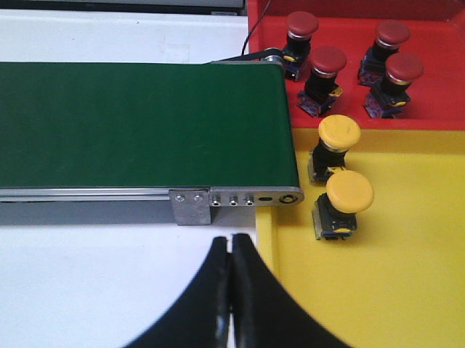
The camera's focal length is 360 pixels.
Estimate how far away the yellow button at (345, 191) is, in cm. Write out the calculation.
Actual size ≈ 3.6 cm
Edge pixels: (327, 191), (373, 191)
Size in the image = 373 - 327 = 46 px
Distance from the camera = focal length · actual size / size in the image = 360 · 3.6 / 46 = 28.2 cm
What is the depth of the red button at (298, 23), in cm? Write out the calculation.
Actual size ≈ 3.6 cm
Edge pixels: (286, 23), (318, 23)
Size in the image = 318 - 286 = 32 px
Distance from the camera = focal length · actual size / size in the image = 360 · 3.6 / 32 = 40.5 cm
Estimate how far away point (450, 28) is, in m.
0.529
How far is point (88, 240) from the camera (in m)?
0.343
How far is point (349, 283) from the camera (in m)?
0.323
